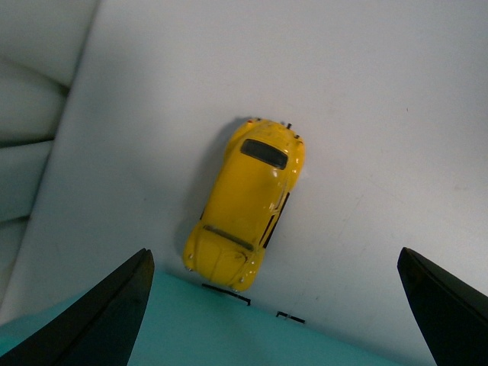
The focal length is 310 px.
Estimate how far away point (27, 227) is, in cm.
21.3
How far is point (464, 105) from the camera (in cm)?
18.8
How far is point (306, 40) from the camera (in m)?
0.20
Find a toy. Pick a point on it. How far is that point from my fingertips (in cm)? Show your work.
Where the fingertips would meet: at (270, 251), depth ≈ 10.2 cm
Toy: at (226, 245), depth ≈ 16.9 cm
Ahead = object depth - fingertip depth = 16.9 - 10.2 = 6.7 cm
Right of the fingertips ≈ -1.9 cm
Down from the fingertips ≈ 1.1 cm
Distance = sqrt(ahead^2 + right^2 + down^2) = sqrt(6.7^2 + (-1.9)^2 + 1.1^2) = 7.1 cm
